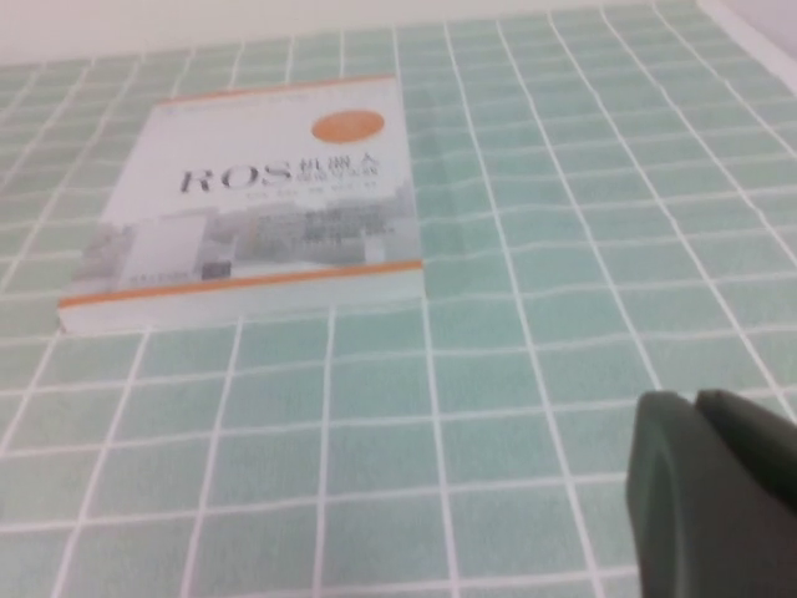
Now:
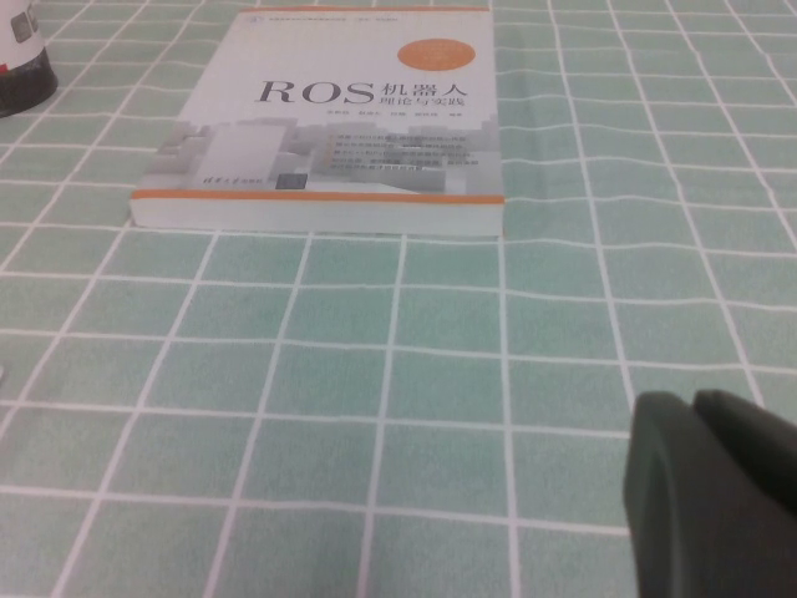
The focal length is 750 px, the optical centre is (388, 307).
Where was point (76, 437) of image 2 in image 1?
[21, 560]
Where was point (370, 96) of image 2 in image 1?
[287, 175]
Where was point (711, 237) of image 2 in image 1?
[621, 272]
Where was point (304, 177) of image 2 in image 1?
[228, 264]
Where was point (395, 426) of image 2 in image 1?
[335, 503]
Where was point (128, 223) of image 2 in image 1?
[59, 332]
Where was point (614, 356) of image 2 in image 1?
[539, 403]
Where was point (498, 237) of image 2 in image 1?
[421, 298]
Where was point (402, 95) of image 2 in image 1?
[318, 170]
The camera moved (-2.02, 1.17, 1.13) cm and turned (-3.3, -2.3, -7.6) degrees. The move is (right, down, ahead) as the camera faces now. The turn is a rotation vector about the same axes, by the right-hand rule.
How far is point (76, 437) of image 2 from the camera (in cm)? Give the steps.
In image 1: (21, 560)
Lens distortion: small
Corrected for the turn = (21, 560) rotated by (3.3, 2.3, 7.6) degrees = (37, 462)
Shift in x = 37 - 76 = -39 px
Pixels from centre = 37 - 388 = -351 px
Depth = (focal length * move right - pixels from centre * move ahead) / shift = (750 * (-2.02) - (-351) * 1.13) / (-39) = (-1515 - (-396.63)) / (-39) = -1118.37 / (-39) = 28.7 cm
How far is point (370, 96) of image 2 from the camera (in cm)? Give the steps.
In image 1: (287, 175)
Lens distortion: small
Corrected for the turn = (287, 175) rotated by (3.3, 2.3, 7.6) degrees = (338, 120)
Shift in x = 338 - 370 = -32 px
Pixels from centre = 338 - 388 = -50 px
Depth = (focal length * move right - pixels from centre * move ahead) / shift = (750 * (-2.02) - (-50) * 1.13) / (-32) = (-1515 - (-56.5)) / (-32) = -1458.5 / (-32) = 45.6 cm
